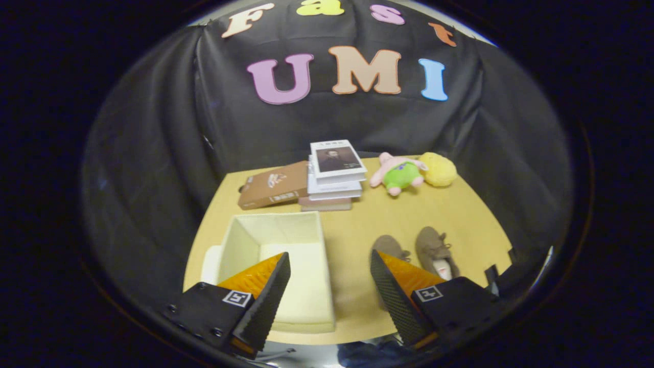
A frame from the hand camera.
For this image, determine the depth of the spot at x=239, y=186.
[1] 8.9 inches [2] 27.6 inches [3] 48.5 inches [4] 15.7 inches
[2] 27.6 inches
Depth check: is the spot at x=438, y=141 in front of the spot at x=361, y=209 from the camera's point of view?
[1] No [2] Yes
[1] No
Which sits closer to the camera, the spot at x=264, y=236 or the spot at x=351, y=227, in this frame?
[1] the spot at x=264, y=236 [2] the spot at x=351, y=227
[1] the spot at x=264, y=236
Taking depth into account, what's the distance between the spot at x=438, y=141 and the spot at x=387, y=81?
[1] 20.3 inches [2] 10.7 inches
[1] 20.3 inches
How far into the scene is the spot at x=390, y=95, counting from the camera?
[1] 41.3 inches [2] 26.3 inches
[2] 26.3 inches
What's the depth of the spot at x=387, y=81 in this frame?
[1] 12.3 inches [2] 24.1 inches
[2] 24.1 inches
